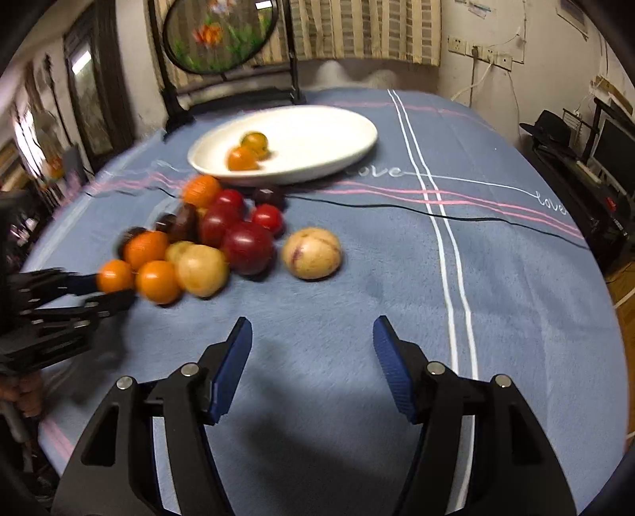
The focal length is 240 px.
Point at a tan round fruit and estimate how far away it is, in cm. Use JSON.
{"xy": [312, 253], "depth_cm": 15.5}
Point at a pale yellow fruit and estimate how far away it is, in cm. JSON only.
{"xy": [175, 251], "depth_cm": 17.5}
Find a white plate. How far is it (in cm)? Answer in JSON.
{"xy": [314, 142], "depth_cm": 32.0}
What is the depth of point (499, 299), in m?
0.138
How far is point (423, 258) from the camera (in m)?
0.171
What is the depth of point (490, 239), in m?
0.170
